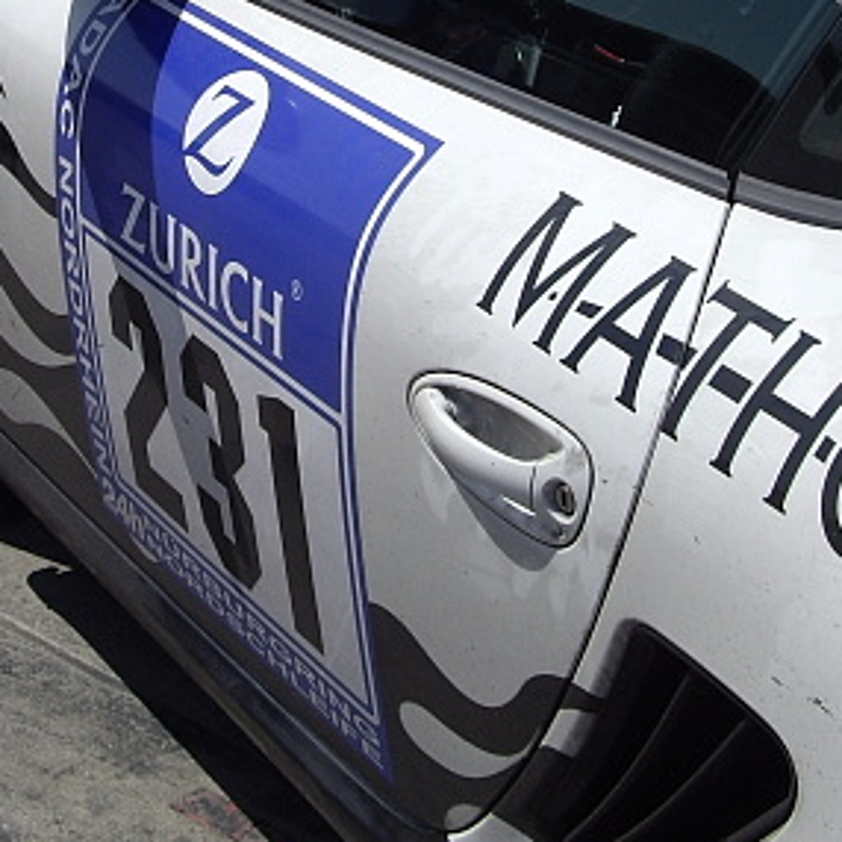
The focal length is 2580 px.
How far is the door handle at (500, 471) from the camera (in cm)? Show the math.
Edge pixels: (410, 389), (586, 515)
Physical size ≈ 14.3 cm
Size in the image = √((586 - 410)² + (515 - 389)²) = 216 px
Distance from the camera = focal length × physical size / size in the image = 2580 × 14.3 / 216 = 170.8 cm
